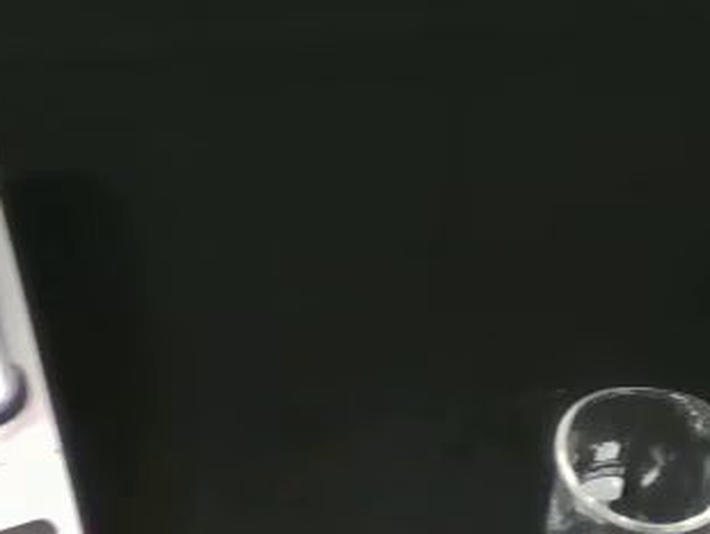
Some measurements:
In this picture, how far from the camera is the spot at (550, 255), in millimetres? 592
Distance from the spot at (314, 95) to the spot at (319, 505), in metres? 0.229
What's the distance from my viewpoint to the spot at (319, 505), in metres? 0.505
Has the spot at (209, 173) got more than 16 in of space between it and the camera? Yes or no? Yes
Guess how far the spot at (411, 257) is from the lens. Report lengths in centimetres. 59.0
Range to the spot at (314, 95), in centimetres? 66.1
